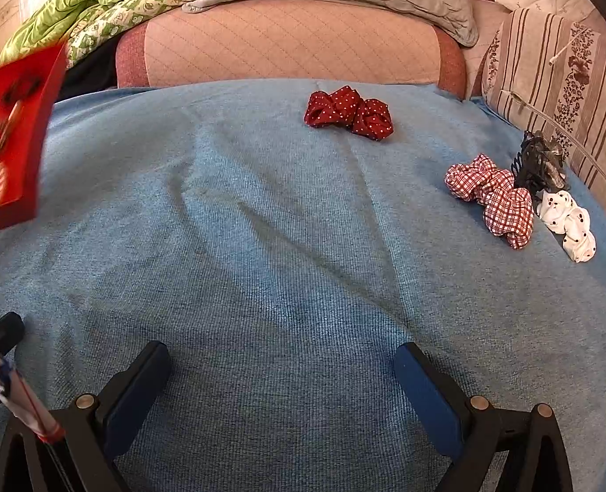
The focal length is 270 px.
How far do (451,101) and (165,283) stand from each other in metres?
0.564

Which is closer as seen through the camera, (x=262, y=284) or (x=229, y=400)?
(x=229, y=400)

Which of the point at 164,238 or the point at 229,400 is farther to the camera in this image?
the point at 164,238

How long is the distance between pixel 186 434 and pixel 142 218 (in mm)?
135

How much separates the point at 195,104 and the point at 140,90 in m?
0.243

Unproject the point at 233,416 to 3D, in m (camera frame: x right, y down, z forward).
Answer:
(-0.025, 0.064, 0.085)

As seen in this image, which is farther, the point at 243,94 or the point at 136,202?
the point at 243,94

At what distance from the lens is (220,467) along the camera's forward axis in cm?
7.0

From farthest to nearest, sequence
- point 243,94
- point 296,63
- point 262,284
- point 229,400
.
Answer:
point 296,63, point 243,94, point 262,284, point 229,400

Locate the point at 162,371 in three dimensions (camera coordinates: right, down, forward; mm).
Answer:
(-54, 49, 87)

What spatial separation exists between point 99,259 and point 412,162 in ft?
0.852

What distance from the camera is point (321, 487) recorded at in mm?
68

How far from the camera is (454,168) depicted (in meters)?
0.191

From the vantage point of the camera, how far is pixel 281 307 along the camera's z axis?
121 mm

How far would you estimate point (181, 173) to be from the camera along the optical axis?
0.625 ft

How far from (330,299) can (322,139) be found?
0.552 ft

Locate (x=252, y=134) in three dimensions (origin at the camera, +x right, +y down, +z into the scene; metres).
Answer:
(-0.046, -0.106, 0.238)

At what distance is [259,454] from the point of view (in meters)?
0.075

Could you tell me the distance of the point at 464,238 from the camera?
166mm

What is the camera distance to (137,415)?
0.063 meters

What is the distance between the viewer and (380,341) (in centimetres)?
11.0

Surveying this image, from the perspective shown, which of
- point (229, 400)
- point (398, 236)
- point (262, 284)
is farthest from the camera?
point (398, 236)

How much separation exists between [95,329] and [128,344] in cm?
2.3
